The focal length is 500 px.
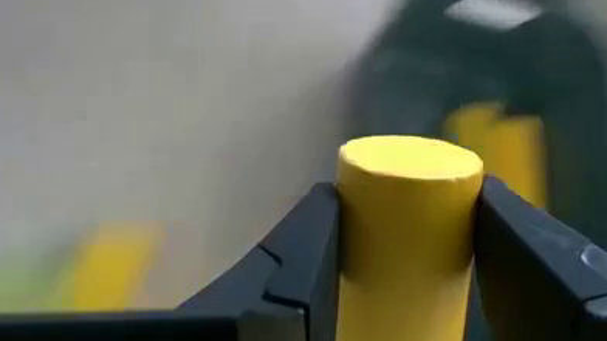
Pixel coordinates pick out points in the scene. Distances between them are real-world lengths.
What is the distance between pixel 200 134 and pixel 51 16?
83 mm

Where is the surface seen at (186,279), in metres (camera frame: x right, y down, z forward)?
(-0.052, 0.049, 0.242)

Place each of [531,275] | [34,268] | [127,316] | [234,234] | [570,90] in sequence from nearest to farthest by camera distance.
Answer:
[127,316] < [531,275] < [34,268] < [234,234] < [570,90]

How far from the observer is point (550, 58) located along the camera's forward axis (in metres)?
0.284

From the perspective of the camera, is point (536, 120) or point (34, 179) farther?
point (536, 120)

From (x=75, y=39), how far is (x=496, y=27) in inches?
8.41

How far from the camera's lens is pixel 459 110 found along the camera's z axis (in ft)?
1.000

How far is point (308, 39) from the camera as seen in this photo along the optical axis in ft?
0.912

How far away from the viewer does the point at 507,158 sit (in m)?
0.286

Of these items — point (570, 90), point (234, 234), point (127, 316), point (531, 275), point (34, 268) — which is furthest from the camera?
point (570, 90)

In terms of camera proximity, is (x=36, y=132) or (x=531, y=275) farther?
(x=36, y=132)

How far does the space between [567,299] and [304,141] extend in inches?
8.37

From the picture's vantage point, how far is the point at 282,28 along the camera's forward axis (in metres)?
0.274

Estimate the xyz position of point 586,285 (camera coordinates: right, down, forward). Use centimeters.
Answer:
(3.6, 1.5, 6.1)

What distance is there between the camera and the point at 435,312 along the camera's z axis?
0.095m

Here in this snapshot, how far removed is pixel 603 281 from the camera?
2.44 inches

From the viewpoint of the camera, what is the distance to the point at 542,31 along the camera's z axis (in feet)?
0.879

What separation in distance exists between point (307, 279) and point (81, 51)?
8.13 inches

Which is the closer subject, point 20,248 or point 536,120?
point 20,248

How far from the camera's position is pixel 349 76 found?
28.4cm

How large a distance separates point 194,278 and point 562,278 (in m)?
0.200

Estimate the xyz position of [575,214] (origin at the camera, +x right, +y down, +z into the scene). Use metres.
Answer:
(0.161, 0.027, 0.284)

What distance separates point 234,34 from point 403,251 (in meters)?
0.200
